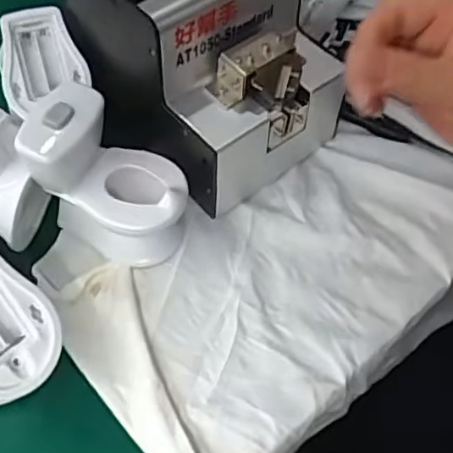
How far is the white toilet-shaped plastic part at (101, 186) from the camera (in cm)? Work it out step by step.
Endpoints: (28, 111), (176, 249)
Actual span ~ 13.5 cm
Span in pixels = sqrt((176 - 28)**2 + (249 - 111)**2) = 202 px
Focal length ~ 620 px
Depth = focal length * actual span / span in pixels = 620 * 13.5 / 202 = 41.4 cm
